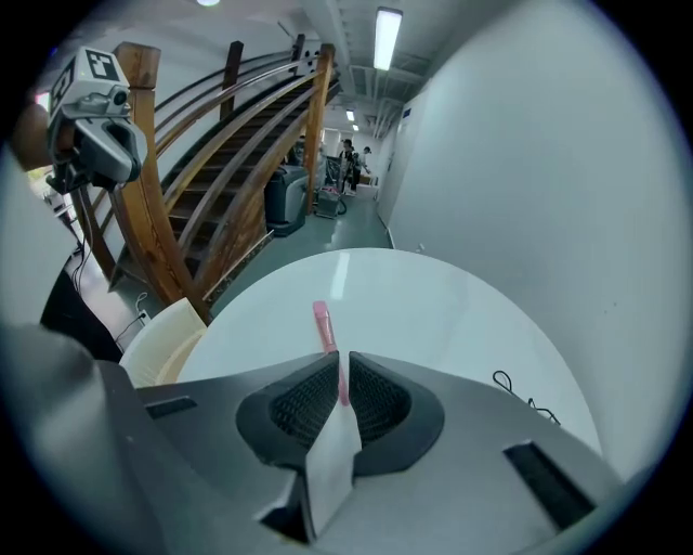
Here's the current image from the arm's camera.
whats closer to the camera the spot at pixel column 247, row 233 or the slim pink stick
slim pink stick
